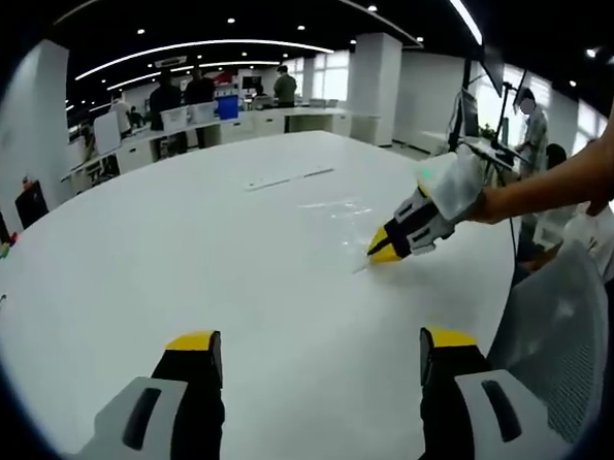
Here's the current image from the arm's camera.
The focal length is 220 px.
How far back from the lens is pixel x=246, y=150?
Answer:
87.3 centimetres.
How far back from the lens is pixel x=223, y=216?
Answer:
43.3 centimetres.
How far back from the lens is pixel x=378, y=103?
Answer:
386.0 centimetres.
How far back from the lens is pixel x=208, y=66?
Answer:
481.0 centimetres.
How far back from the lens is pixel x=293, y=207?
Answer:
46.5 centimetres.
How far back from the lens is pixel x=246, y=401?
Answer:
16.0 centimetres.
